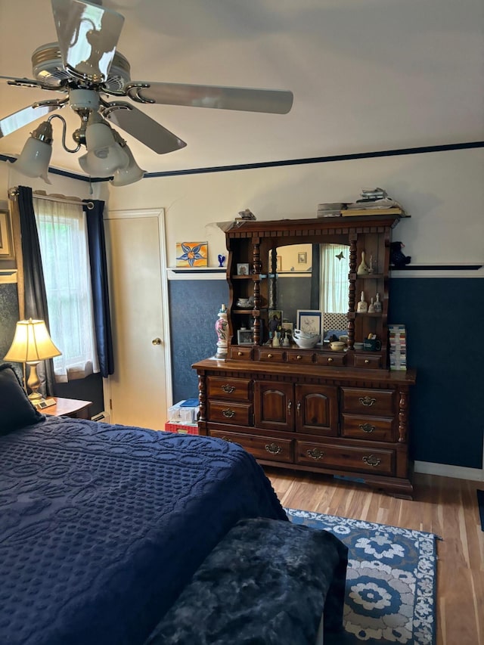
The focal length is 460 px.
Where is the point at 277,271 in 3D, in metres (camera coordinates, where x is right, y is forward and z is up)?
(0.29, 3.75, 0.41)

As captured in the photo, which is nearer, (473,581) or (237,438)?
(473,581)

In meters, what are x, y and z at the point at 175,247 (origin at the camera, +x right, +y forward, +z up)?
(-0.60, 4.15, 0.67)

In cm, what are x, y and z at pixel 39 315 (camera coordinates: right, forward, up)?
(-153, 352, 5)

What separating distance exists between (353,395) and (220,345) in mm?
1193

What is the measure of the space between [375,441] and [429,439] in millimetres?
574

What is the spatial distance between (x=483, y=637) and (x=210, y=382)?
227cm

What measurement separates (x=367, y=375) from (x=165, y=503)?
1867mm

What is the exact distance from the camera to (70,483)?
1.98 metres

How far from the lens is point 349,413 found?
3289mm

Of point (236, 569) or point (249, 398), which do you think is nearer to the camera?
point (236, 569)

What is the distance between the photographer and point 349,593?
231 centimetres

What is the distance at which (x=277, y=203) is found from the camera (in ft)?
12.5

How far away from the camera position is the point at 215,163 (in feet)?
12.6

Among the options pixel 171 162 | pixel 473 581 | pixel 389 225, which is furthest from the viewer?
pixel 171 162

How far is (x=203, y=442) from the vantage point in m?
2.39

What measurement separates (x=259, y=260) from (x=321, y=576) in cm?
239

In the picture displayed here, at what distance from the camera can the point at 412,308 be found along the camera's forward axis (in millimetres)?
3479

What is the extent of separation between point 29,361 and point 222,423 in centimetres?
148

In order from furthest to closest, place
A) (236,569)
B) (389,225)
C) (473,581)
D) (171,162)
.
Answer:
1. (171,162)
2. (389,225)
3. (473,581)
4. (236,569)

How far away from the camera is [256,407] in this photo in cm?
354

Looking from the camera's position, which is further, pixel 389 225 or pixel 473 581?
pixel 389 225

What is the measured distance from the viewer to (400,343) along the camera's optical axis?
11.2ft
